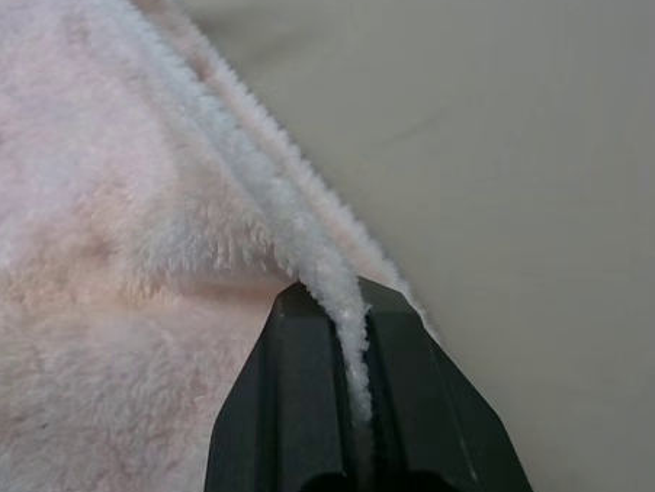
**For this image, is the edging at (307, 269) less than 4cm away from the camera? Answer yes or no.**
no

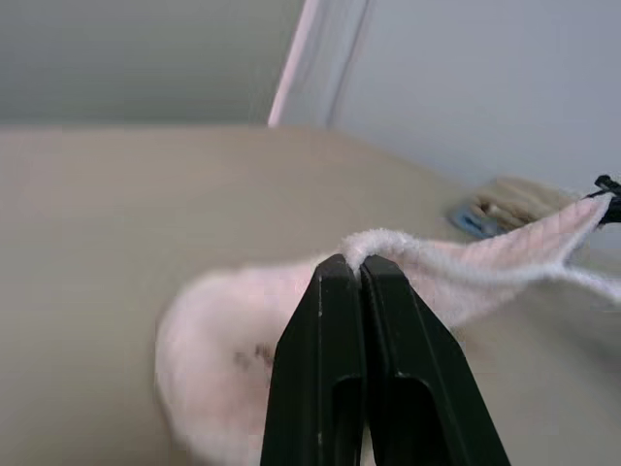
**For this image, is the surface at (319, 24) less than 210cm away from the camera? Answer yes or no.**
yes

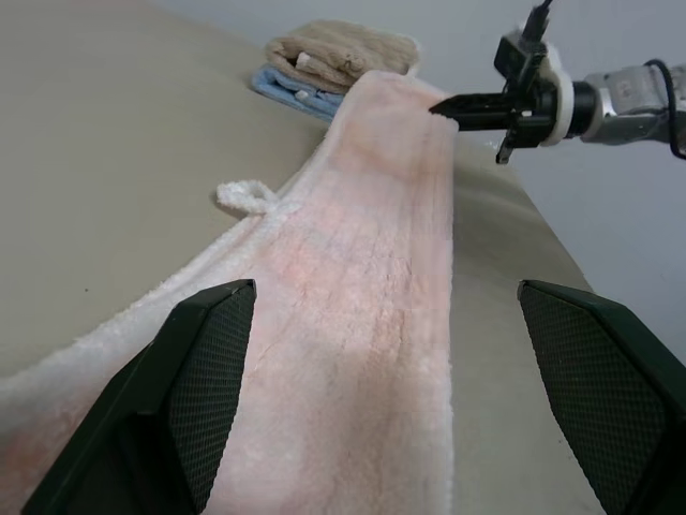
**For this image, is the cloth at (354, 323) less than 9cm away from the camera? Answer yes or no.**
no

